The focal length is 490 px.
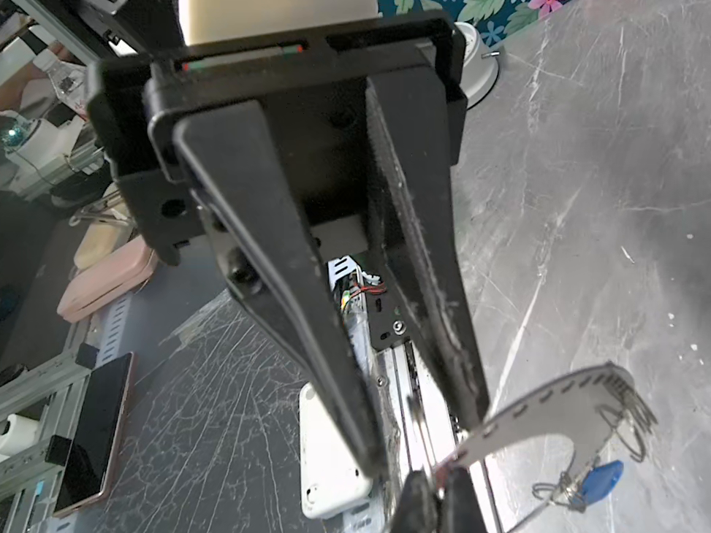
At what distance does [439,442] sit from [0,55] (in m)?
0.750

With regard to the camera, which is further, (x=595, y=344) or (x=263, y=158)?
(x=595, y=344)

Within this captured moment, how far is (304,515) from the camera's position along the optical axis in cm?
46.2

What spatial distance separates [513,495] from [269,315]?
0.306m

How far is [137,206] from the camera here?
13.8 cm

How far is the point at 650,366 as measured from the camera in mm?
350

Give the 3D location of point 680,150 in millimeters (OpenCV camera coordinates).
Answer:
(303, -100, 408)

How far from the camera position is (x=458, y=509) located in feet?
0.272

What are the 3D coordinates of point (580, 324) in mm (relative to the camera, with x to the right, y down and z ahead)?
(190, 45, 394)

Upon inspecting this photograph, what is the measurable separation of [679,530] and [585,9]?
542mm

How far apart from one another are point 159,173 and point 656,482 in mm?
352

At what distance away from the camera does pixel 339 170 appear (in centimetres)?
14.4

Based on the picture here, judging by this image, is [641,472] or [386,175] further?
[641,472]

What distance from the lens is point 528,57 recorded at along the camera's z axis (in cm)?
58.2

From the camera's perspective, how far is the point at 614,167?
0.441 m

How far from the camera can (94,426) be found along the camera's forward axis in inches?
26.56

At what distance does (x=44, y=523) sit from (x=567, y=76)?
2.519 ft

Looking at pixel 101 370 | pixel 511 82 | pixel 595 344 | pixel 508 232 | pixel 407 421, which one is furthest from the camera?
pixel 101 370

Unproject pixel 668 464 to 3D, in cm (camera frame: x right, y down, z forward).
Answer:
(21.4, 12.6, 31.9)

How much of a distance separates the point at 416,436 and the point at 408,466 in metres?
0.023

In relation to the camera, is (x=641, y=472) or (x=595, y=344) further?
(x=595, y=344)

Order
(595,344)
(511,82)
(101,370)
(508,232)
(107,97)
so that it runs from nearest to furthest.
(107,97)
(595,344)
(508,232)
(511,82)
(101,370)

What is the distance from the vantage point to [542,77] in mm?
551
